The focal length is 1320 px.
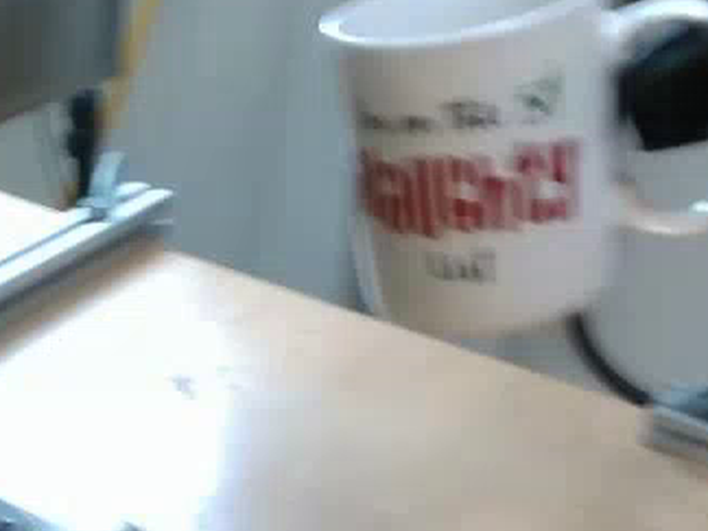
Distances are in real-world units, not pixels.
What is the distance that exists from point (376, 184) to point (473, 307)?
0.048m

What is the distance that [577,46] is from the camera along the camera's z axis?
1.274 ft

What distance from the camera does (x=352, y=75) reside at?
0.397 metres

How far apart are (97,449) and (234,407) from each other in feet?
0.258

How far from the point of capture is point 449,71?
379 millimetres

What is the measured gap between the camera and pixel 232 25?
5.112 ft

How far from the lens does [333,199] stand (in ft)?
5.196

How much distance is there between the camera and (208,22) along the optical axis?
156.9 cm

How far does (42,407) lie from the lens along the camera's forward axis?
64.3 centimetres

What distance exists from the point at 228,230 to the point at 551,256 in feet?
4.187

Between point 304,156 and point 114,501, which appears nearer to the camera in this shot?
point 114,501

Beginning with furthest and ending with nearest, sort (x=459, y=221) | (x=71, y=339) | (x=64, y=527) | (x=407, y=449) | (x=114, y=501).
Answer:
(x=71, y=339) → (x=407, y=449) → (x=114, y=501) → (x=64, y=527) → (x=459, y=221)

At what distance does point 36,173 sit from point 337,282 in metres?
0.405

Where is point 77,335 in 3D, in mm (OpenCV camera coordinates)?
(-151, 38, 713)

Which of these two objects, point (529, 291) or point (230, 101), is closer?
point (529, 291)

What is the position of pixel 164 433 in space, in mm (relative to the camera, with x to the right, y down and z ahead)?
(-91, 82, 635)

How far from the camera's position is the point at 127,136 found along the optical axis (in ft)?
5.500

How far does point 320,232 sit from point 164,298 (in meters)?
0.848

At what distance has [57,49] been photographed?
0.376 m

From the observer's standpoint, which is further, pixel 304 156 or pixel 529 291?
pixel 304 156

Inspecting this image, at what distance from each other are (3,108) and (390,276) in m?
0.133

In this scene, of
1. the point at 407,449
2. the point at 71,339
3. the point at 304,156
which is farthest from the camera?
the point at 304,156

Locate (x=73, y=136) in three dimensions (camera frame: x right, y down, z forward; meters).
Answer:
(-0.256, -0.118, 1.203)
